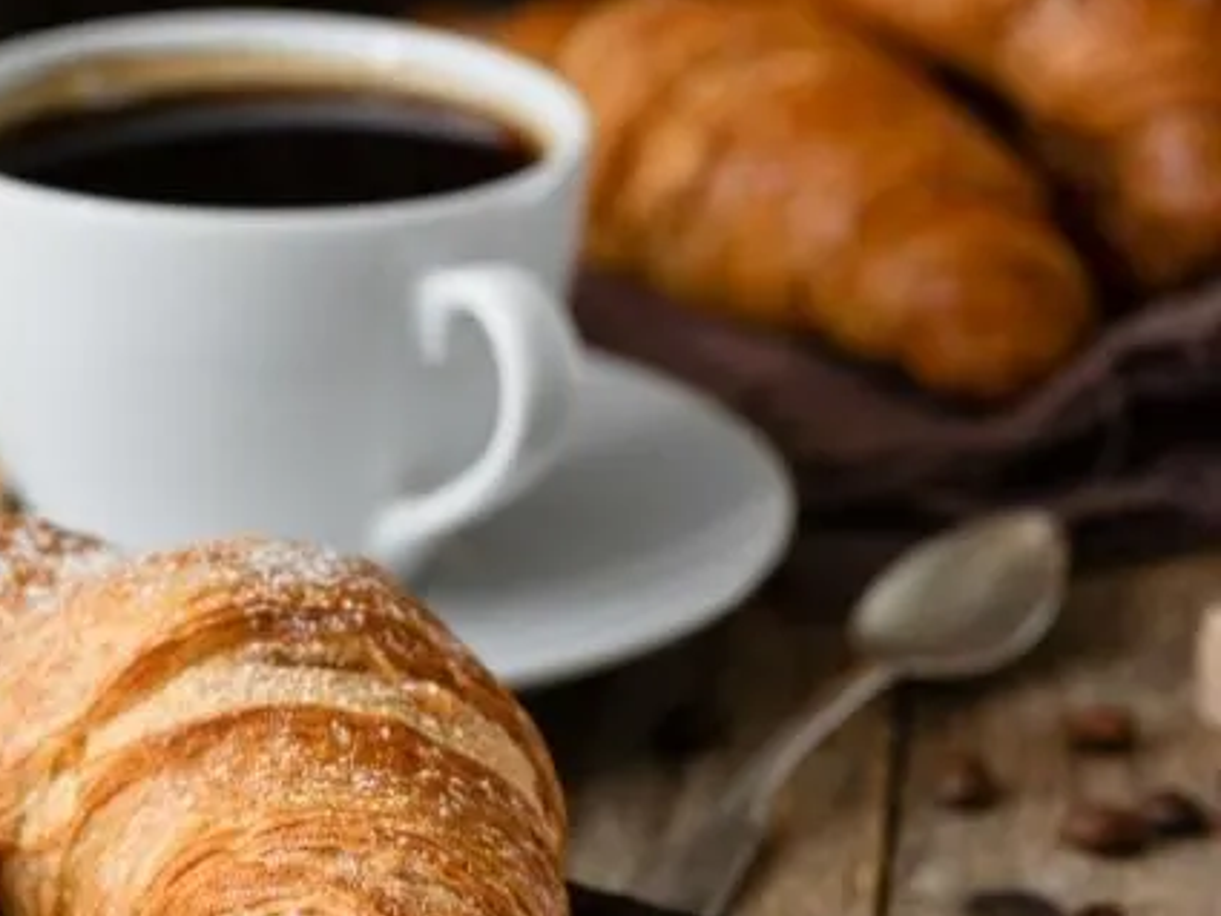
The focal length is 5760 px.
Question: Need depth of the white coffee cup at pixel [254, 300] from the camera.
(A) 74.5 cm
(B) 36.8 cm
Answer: A

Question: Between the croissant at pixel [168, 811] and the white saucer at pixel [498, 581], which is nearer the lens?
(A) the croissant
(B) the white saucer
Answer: A

